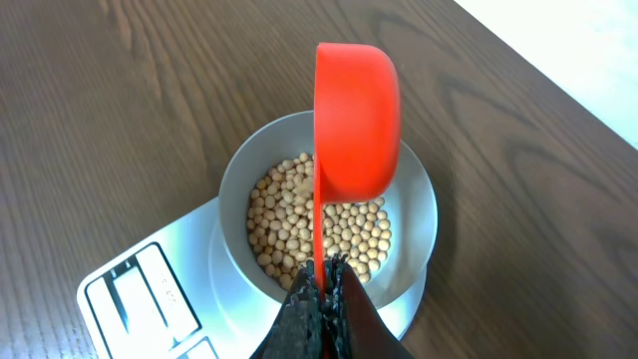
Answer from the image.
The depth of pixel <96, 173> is 26.5 cm.
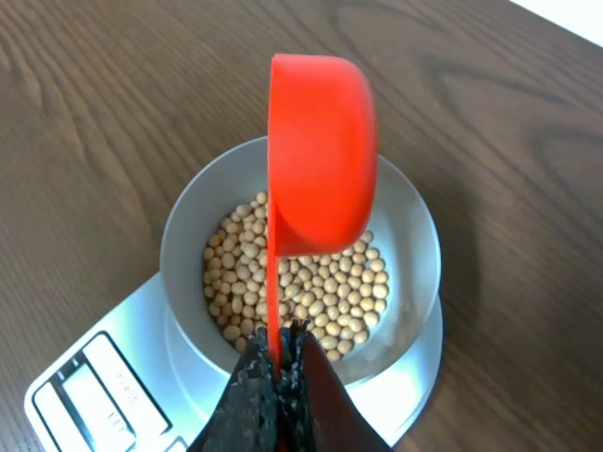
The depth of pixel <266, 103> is 31.6 cm.
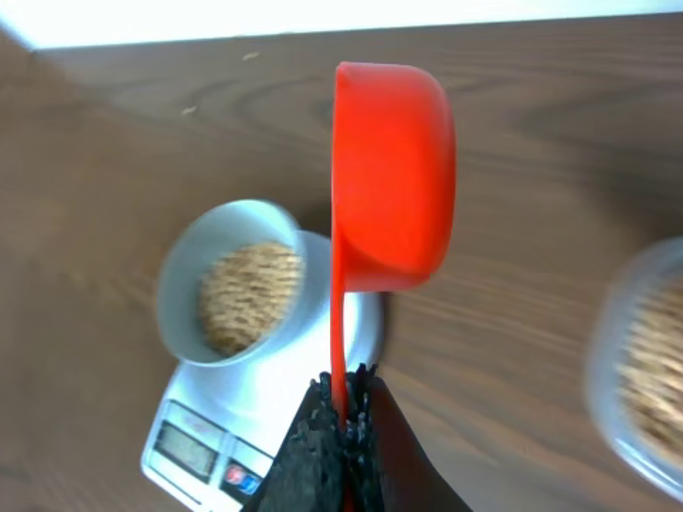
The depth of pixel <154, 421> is 37.3 cm.
